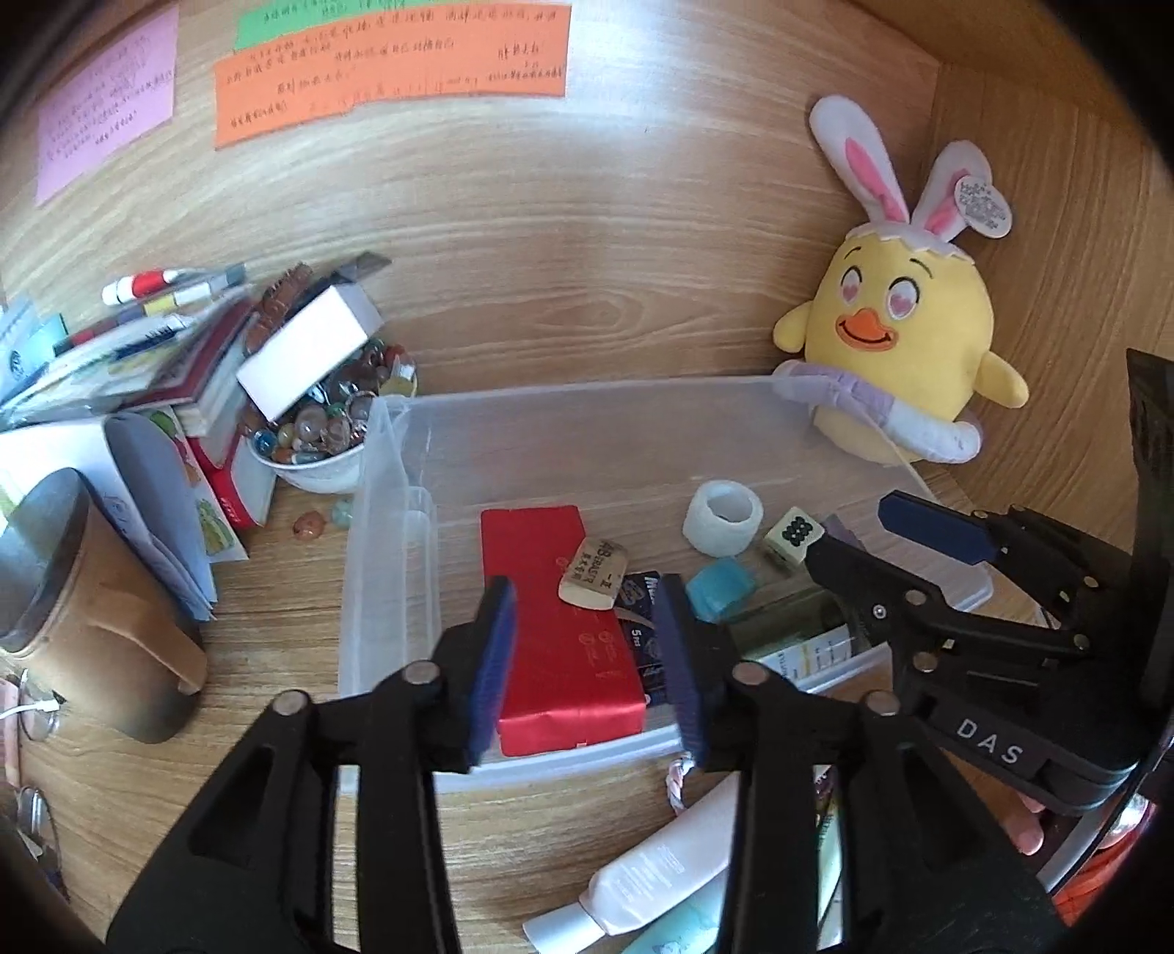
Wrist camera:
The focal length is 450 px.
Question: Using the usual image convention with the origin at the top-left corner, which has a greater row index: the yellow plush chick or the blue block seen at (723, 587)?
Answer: The blue block.

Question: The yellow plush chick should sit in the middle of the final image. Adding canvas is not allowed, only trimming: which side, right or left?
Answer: Left.

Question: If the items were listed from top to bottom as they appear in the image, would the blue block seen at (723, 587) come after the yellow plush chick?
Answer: Yes.

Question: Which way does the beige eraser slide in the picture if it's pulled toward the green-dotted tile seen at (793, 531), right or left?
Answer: Right.

